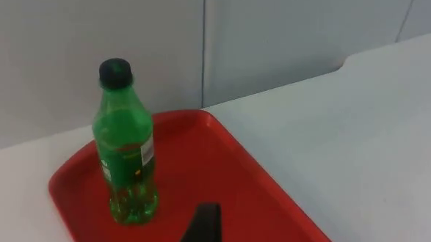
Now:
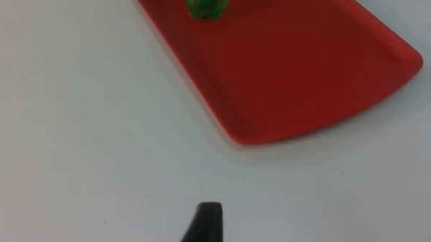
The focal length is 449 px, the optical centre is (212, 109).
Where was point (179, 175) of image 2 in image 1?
out of view
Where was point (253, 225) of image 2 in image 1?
out of view
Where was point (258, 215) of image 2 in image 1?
out of view
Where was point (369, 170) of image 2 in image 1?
out of view
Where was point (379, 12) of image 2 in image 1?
[315, 207]
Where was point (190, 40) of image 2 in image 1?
out of view
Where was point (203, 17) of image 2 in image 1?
[130, 225]
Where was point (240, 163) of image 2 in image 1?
out of view
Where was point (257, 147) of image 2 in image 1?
out of view
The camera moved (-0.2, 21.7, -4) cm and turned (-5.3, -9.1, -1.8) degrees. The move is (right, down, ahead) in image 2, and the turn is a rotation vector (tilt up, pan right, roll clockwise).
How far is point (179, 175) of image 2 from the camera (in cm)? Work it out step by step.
In image 1: out of view, so can't triangulate
Depth ≈ 46.9 cm
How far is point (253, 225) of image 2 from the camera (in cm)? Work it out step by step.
In image 1: out of view, so can't triangulate
Depth ≈ 42.9 cm
